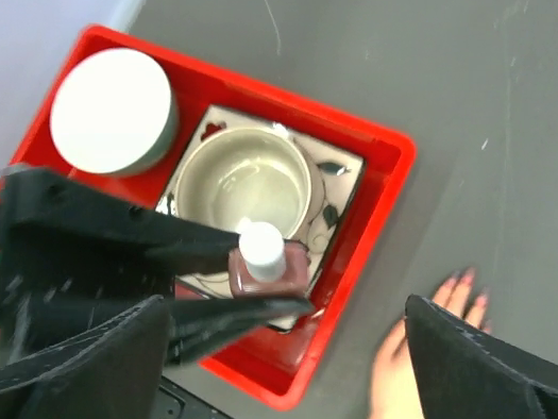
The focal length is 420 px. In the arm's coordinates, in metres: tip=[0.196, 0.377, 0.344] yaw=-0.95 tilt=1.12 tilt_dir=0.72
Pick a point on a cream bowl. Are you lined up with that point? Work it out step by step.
Cream bowl: at (246, 180)
Spot straight below the gripper: (353, 334)
Gap right in the picture ≈ -0.113 m
Gap up in the picture ≈ 0.172 m
Picture right, in the arm's axes = (cos(yaw), sin(yaw)) = (cos(-0.95), sin(-0.95)) = (0.582, -0.813)
Picture up, in the arm's axes = (-sin(yaw), cos(yaw)) = (0.813, 0.582)
Move = gap right × picture right + gap up × picture up = -0.113 × (0.582, -0.813) + 0.172 × (0.813, 0.582) = (0.074, 0.192) m
New position = tip + move = (0.196, 0.377) + (0.074, 0.192) = (0.270, 0.569) m
Length of the move = √(0.074² + 0.192²) = 0.206 m
Lined up (within 0.02 m)? 0.206 ≥ 0.02, so no
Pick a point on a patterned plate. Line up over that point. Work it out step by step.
Patterned plate: at (336, 185)
Spot straight below the gripper: (353, 334)
Gap right in the picture ≈ -0.011 m
Gap up in the picture ≈ 0.160 m
Picture right, in the arm's axes = (cos(yaw), sin(yaw)) = (cos(-0.95), sin(-0.95)) = (0.582, -0.813)
Picture up, in the arm's axes = (-sin(yaw), cos(yaw)) = (0.813, 0.582)
Move = gap right × picture right + gap up × picture up = -0.011 × (0.582, -0.813) + 0.160 × (0.813, 0.582) = (0.124, 0.102) m
New position = tip + move = (0.196, 0.377) + (0.124, 0.102) = (0.320, 0.479) m
Length of the move = √(0.124² + 0.102²) = 0.161 m
Lined up before the move (within 0.02 m)? 0.161 ≥ 0.02, so no
